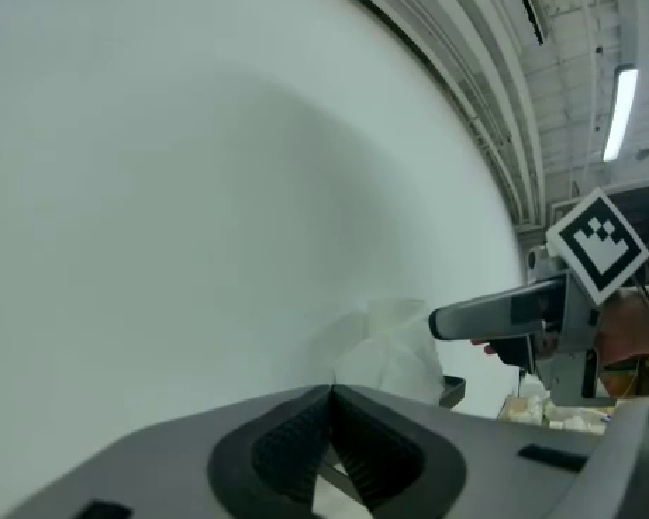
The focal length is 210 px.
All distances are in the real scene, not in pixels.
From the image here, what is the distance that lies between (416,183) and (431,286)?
210mm

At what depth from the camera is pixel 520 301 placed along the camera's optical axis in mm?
120

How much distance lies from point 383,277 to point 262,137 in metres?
0.22

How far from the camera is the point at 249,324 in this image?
164 mm

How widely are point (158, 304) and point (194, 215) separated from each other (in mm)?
73

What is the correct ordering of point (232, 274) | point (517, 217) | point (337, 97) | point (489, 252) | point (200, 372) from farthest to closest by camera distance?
point (517, 217) → point (489, 252) → point (337, 97) → point (232, 274) → point (200, 372)

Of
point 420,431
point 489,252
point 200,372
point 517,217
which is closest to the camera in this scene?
point 420,431

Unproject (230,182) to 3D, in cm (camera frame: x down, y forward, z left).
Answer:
(-7.0, 17.8, 8.3)

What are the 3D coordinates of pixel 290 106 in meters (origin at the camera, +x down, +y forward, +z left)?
(-0.196, 0.242, 0.042)

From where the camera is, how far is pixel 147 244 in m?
0.13

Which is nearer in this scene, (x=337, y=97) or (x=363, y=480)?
(x=363, y=480)

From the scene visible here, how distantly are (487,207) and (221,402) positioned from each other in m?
1.33

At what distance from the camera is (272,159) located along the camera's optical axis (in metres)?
0.21

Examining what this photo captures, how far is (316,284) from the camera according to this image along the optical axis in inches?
8.38

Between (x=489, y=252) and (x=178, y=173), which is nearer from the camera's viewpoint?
(x=178, y=173)

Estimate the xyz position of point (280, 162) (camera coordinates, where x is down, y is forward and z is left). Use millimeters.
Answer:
(-104, 216, 46)

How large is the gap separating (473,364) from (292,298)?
0.58 meters

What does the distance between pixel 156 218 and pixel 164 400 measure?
0.13 metres

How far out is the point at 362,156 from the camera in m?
0.31

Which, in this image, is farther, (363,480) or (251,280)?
(251,280)

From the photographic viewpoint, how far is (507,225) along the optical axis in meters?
1.56

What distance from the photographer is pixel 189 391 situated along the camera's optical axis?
0.401 ft

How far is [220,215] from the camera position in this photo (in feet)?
0.55
